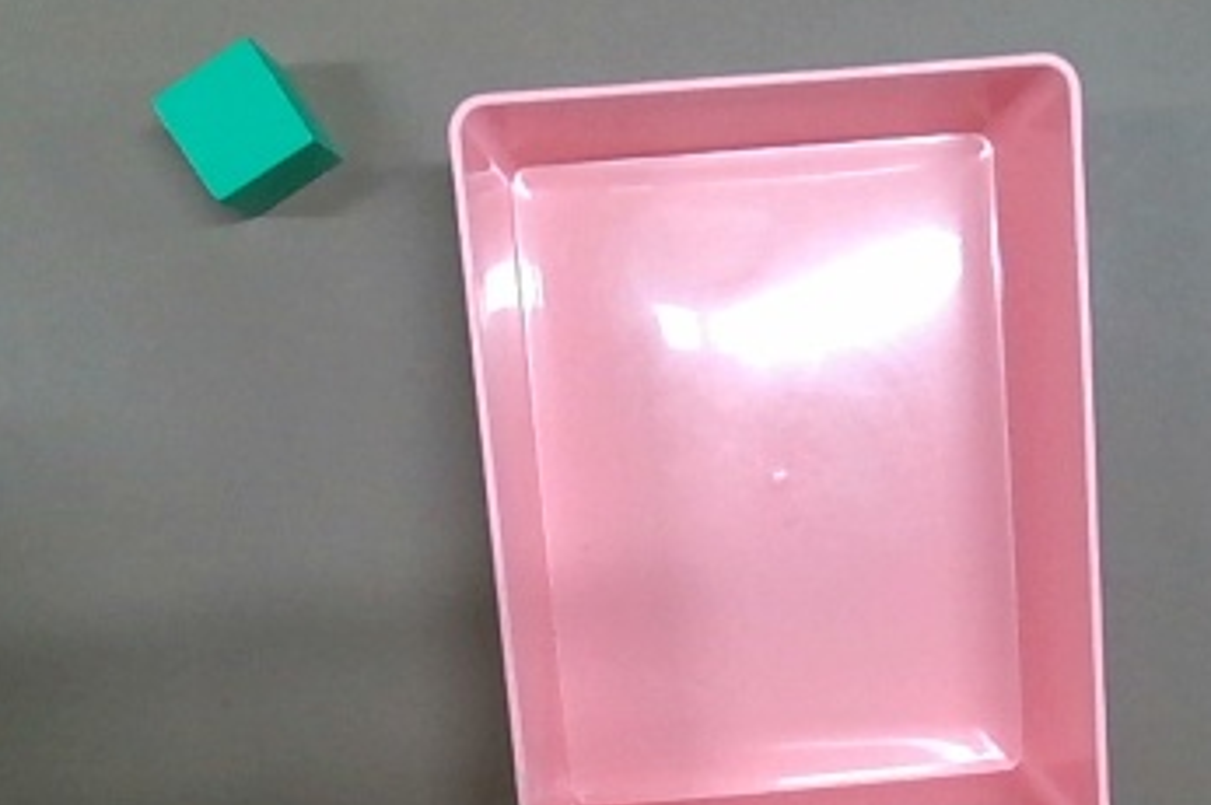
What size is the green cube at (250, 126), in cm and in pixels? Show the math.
Physical size ≈ 5.3 cm
Edge pixels: (194, 165), (298, 94)
Apparent size = √((298 − 194)² + (165 − 94)²) = 126 px
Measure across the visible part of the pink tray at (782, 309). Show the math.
Physical size ≈ 24.5 cm
Edge pixels: (491, 501), (1092, 459)
Apparent size = √((1092 − 491)² + (501 − 459)²) = 602 px
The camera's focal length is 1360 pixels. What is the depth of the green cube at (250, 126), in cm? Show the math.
Depth = focal length × physical size / apparent size = 1360 × 5.3 / 126 = 57.2 cm
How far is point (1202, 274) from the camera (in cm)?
61.9
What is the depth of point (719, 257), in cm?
61.3
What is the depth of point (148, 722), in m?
0.636
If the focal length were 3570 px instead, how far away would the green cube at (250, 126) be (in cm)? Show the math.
Depth = focal length × physical size / apparent size = 3570 × 5.3 / 126 = 150.2 cm
